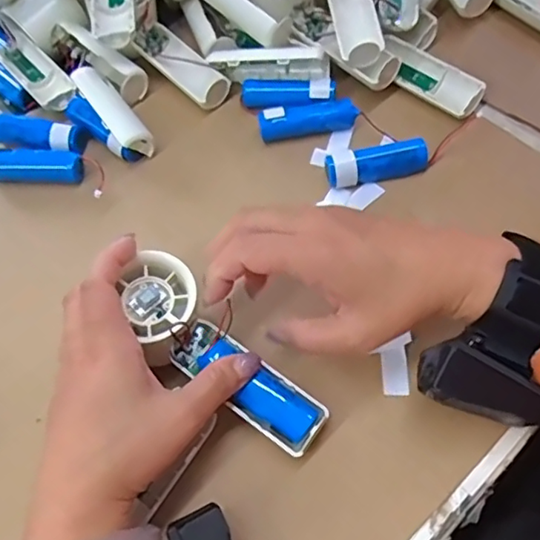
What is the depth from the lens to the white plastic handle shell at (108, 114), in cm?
45.5
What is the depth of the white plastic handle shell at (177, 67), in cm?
47.2
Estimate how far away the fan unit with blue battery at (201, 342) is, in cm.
33.1
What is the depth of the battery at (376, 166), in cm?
41.4
